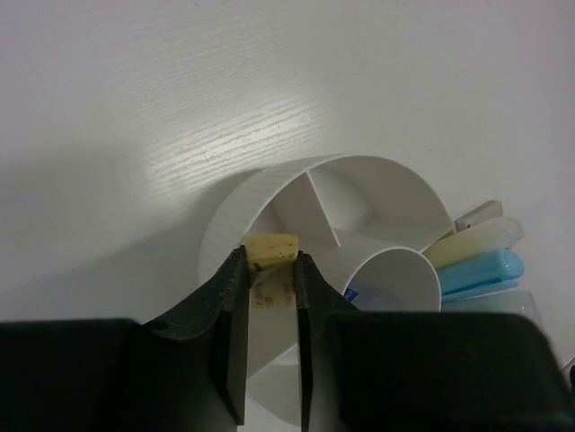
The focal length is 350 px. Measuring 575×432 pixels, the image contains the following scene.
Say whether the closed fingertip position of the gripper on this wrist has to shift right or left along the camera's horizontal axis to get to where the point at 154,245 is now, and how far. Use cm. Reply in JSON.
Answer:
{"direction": "left", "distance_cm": 8.0}

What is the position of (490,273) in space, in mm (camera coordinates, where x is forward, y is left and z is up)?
(179, -102, -29)

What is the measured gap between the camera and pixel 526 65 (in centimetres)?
36.1

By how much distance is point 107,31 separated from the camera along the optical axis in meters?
0.202

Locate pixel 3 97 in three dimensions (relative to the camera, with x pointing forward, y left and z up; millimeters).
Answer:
(184, 152, 63)

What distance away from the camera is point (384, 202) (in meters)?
0.248

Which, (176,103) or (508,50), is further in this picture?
(508,50)

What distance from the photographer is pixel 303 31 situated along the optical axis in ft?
0.828

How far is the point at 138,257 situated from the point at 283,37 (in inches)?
7.03

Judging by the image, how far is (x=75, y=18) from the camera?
195 mm

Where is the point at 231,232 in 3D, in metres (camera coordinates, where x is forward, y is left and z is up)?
(0.174, 0.029, -0.008)

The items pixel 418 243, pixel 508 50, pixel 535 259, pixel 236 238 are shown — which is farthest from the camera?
pixel 535 259

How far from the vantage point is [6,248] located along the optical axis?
191 millimetres

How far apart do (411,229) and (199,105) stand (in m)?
0.157

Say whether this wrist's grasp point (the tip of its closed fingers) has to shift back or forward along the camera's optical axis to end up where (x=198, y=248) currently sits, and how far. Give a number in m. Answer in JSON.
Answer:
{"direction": "forward", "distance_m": 0.086}

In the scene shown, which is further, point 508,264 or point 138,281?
point 138,281

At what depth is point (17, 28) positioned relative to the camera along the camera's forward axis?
184mm

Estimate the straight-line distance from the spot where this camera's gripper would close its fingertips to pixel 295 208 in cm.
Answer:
5.4

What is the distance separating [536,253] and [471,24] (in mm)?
260

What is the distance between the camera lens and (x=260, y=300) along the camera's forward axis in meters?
0.152

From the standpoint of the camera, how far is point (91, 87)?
0.201m

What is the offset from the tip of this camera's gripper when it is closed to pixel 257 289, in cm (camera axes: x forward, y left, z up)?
(0.0, 0.7, -1.2)

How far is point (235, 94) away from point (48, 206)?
132 mm

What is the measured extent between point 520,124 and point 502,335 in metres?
0.414

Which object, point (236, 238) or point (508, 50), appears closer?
point (236, 238)

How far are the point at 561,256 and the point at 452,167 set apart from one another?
0.223 m

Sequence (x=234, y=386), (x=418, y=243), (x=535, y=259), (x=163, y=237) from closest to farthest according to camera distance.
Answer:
(x=234, y=386), (x=418, y=243), (x=163, y=237), (x=535, y=259)
